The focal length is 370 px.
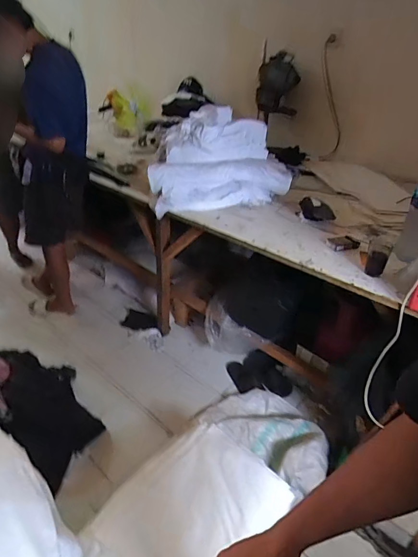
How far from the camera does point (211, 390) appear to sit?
6.097ft

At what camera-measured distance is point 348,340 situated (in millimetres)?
1482

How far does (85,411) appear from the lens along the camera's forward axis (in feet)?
5.281

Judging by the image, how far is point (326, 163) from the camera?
2123 mm

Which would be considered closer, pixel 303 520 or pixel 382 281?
pixel 303 520

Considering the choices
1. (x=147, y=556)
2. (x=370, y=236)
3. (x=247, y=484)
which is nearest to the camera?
(x=147, y=556)

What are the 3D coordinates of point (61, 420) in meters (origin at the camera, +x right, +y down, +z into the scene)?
(-0.601, 0.580, 1.516)

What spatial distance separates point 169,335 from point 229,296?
1.670ft

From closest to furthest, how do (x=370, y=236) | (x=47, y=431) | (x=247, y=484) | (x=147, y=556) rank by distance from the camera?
(x=147, y=556) < (x=247, y=484) < (x=370, y=236) < (x=47, y=431)

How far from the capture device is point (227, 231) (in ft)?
4.518

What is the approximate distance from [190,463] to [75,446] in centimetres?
52.2

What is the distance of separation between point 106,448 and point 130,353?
569 millimetres

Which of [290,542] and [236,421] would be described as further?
[236,421]

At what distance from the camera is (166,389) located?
1853 millimetres

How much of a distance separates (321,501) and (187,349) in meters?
1.597

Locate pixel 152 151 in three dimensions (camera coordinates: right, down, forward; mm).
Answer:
(-373, -836, 2436)

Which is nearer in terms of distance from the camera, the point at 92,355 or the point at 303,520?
the point at 303,520

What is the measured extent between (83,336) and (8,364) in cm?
48.9

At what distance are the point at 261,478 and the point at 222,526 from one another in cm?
18.6

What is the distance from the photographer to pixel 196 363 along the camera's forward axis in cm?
196.4

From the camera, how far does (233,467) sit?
1.197 metres

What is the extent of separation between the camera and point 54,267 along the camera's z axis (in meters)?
2.084

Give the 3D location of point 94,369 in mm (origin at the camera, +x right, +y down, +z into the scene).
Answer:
(-574, 456, 1869)
